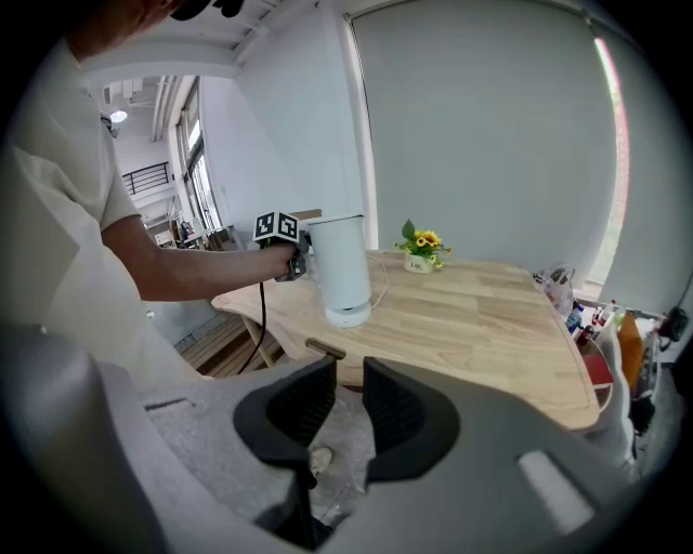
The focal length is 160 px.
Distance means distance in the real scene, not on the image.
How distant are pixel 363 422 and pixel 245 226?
2.197m

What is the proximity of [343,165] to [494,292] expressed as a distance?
1003 mm

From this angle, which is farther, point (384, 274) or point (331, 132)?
point (331, 132)

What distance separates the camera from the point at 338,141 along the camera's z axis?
843 millimetres

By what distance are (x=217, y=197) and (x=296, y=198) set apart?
171.7 cm

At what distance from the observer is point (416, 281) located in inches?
24.01

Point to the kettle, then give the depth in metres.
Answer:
[340,269], 0.356 metres

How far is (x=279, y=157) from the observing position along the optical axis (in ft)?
3.607

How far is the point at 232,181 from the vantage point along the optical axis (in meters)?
1.542

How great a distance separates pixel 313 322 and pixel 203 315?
5.331 feet

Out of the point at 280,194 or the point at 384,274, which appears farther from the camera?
the point at 280,194

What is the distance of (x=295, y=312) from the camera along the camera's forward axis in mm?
543

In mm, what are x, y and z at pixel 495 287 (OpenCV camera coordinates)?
(552, 49, 492)

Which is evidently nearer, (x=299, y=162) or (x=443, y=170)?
(x=443, y=170)

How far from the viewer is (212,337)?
116.3cm

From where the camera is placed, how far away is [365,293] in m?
0.399

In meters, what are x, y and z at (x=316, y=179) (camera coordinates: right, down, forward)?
(-0.216, -0.663, 1.041)

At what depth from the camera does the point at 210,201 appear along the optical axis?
2595mm
